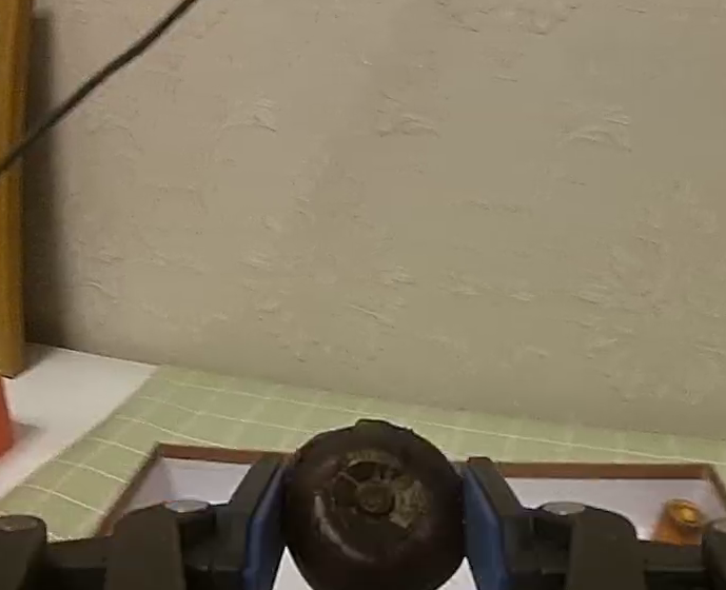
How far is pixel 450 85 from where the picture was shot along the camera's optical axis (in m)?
0.553

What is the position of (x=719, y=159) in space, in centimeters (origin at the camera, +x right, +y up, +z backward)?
(25.0, 9.5, -50.7)

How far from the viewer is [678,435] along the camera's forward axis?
1.883 feet

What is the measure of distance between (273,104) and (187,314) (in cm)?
20.4

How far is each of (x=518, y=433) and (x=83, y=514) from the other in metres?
0.305

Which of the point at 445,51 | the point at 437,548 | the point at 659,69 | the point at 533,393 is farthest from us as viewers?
the point at 533,393

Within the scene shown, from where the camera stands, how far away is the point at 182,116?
62.9 cm

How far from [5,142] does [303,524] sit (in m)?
0.588

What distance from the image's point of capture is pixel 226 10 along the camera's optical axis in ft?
1.930

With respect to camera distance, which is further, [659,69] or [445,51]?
[445,51]

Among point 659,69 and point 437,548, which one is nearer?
point 437,548

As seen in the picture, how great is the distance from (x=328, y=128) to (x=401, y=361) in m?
0.194

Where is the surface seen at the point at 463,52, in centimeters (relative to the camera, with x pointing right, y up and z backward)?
(7.1, 17.4, -54.3)

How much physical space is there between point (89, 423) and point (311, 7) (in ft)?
1.185

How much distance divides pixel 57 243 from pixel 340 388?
0.305m

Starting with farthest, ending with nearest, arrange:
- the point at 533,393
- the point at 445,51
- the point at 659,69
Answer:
the point at 533,393 > the point at 445,51 > the point at 659,69

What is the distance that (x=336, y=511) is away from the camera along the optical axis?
0.139 metres

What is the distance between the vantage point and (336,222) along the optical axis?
24.14 inches

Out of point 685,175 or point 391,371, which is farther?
point 391,371

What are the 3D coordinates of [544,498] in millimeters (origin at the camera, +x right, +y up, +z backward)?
(105, -119, -439)

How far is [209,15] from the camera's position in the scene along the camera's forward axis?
0.595 m

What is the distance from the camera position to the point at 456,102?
0.556 meters

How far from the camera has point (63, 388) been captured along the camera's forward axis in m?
0.639
